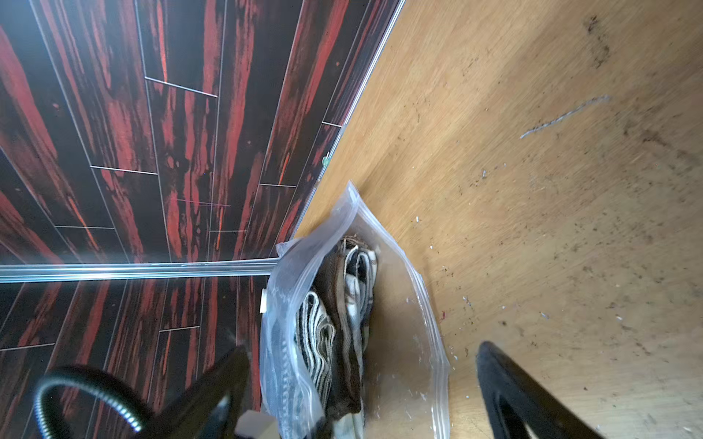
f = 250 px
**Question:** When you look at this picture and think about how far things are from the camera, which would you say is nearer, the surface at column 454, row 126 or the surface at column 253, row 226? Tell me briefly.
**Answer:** Looks like the surface at column 454, row 126.

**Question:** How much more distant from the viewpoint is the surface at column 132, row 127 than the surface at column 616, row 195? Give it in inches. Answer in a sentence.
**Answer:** The surface at column 132, row 127 is 12.6 in farther back.

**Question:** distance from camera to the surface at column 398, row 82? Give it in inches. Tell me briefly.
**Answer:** 16.1 in or so.

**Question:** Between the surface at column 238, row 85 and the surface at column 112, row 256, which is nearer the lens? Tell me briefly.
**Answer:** The surface at column 238, row 85.

